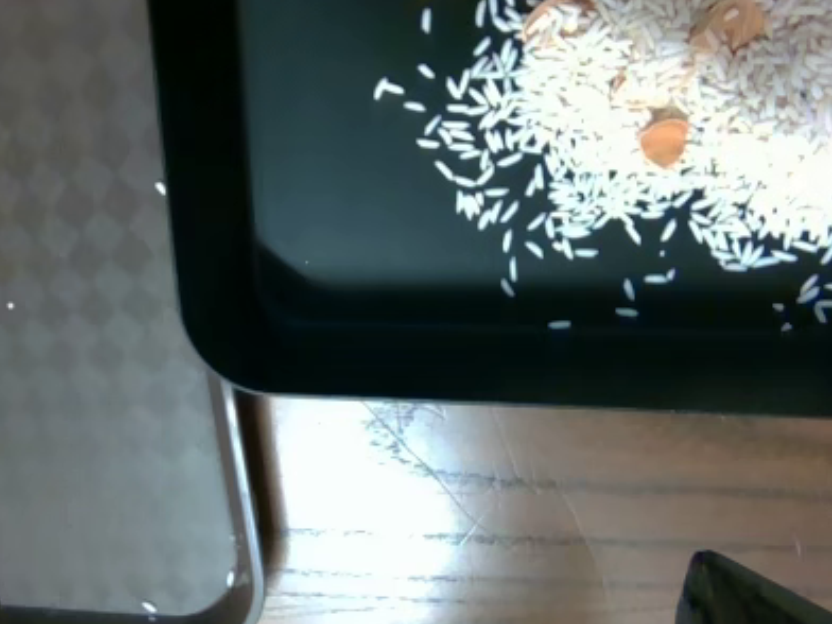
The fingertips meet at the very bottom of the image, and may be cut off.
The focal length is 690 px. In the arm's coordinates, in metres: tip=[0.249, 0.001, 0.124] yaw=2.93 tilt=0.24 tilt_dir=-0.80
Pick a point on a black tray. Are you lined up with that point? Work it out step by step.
Black tray: at (342, 302)
Spot straight below the gripper: (405, 370)
Error right in the picture ≈ -0.024 m
Error up in the picture ≈ 0.014 m
Picture right, in the arm's axes = (cos(yaw), sin(yaw)) = (cos(2.93), sin(2.93)) = (-0.978, 0.210)
Picture up, in the arm's axes = (-sin(yaw), cos(yaw)) = (-0.210, -0.978)
Move = error right · picture right + error up · picture up = -0.024 · (-0.978, 0.210) + 0.014 · (-0.210, -0.978) = (0.021, -0.019) m
Target = tip + move = (0.249, 0.001) + (0.021, -0.019) = (0.270, -0.018) m
Length of the move = √(0.021² + (-0.019)²) = 0.028 m
Lined up (within 0.02 m)? 0.028 ≥ 0.02, so no
